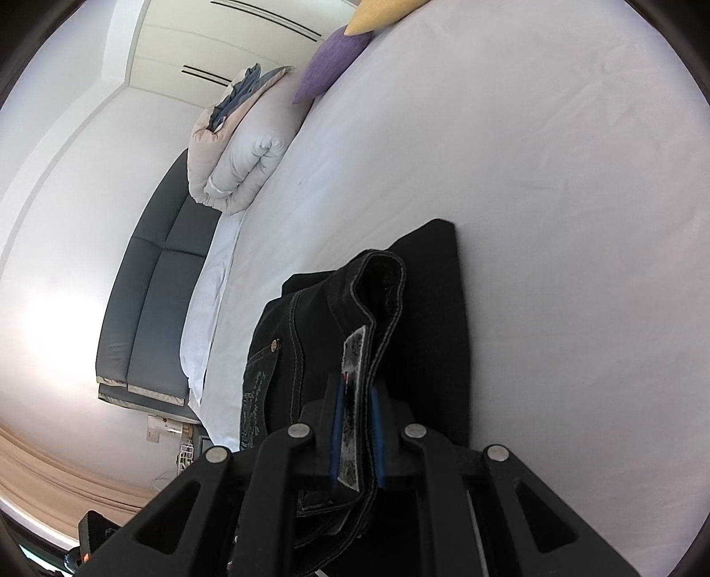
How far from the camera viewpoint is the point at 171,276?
137.3cm

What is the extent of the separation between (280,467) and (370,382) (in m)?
0.056

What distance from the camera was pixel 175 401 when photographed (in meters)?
1.204

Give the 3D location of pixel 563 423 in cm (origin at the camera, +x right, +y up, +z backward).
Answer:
(7.5, -4.2, -7.0)

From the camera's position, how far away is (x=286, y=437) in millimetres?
75

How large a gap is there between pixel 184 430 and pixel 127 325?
694 millimetres

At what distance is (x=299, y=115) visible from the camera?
88.5 cm

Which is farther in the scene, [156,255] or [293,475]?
[156,255]

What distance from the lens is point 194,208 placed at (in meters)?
1.548

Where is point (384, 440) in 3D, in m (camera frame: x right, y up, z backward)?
(0.009, -0.042, -0.077)

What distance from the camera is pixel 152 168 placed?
158.8cm

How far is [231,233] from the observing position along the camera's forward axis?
1267mm

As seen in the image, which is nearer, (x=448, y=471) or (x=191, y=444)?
(x=448, y=471)

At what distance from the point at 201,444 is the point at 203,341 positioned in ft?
1.962

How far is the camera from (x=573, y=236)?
0.277ft

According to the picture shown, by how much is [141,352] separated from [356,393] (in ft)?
5.266

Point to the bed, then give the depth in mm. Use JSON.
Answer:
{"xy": [555, 222], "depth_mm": 93}

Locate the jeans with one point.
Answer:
[426,311]

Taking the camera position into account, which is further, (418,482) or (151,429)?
(151,429)

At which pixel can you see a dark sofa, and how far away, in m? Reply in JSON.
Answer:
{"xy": [151, 302], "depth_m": 1.264}
